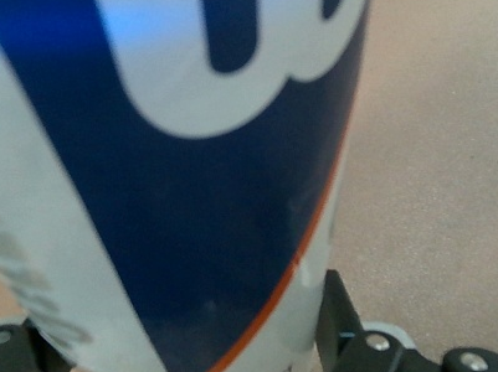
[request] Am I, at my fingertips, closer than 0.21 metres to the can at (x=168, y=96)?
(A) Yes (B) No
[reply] A
